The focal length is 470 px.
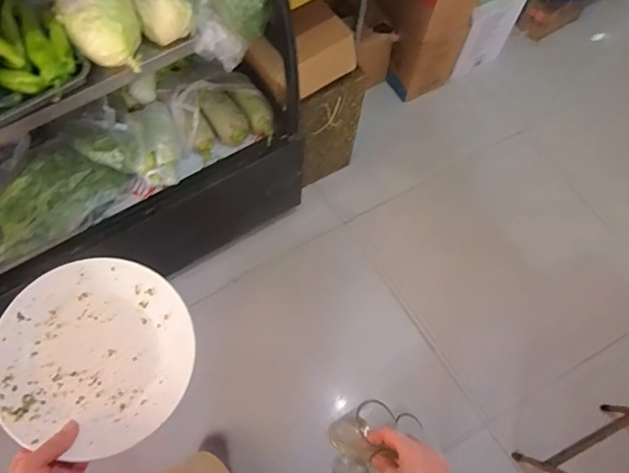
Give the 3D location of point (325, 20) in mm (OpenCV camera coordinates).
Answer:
(24, -595, 1374)

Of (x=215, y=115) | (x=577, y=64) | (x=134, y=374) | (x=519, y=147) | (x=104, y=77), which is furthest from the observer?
(x=577, y=64)

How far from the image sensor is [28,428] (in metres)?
0.507

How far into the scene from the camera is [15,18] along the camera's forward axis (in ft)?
3.224

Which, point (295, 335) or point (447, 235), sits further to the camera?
point (447, 235)

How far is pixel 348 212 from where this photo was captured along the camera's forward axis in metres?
1.739

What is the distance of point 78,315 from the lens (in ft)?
1.911

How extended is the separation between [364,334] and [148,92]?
100.8 centimetres

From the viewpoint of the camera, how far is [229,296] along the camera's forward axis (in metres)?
1.601

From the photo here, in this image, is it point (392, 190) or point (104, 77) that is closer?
point (104, 77)

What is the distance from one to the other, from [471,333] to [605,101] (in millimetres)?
1342

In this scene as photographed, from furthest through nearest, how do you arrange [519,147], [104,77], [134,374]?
1. [519,147]
2. [104,77]
3. [134,374]

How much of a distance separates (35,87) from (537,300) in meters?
1.601

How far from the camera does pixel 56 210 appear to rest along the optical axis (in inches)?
44.85

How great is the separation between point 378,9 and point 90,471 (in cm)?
171.1

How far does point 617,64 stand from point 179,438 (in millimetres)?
2340

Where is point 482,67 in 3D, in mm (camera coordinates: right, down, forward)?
(677, -684, 2068)

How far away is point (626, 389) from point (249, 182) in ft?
4.239

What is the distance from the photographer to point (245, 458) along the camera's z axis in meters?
1.345

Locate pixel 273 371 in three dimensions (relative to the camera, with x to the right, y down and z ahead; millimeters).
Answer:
(-133, 432, 1474)

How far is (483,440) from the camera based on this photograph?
1.515 meters

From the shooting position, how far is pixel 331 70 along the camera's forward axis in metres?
1.327

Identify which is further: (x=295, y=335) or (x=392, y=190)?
(x=392, y=190)
